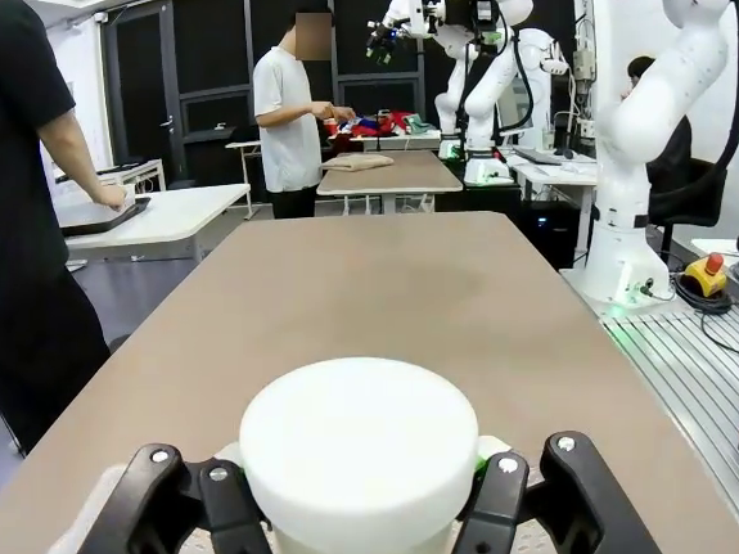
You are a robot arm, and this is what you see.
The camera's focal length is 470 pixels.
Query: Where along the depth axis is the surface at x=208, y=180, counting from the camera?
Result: 17.3 feet
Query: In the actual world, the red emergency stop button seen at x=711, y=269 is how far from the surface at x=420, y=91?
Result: 14.8 feet
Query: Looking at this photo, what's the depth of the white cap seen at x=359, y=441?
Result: 0.3 feet
